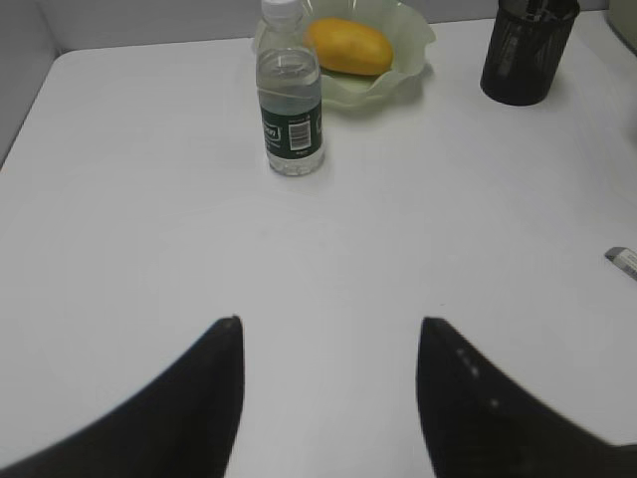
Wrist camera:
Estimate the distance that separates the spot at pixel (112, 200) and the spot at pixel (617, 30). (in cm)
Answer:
67.6 centimeters.
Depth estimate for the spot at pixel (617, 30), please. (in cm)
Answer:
66.6 centimeters.
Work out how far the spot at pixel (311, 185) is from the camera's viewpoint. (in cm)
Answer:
49.2 centimeters.
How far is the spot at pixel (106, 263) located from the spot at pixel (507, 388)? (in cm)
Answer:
41.3 centimeters.
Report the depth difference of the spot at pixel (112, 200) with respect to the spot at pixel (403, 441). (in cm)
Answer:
15.6 centimeters.
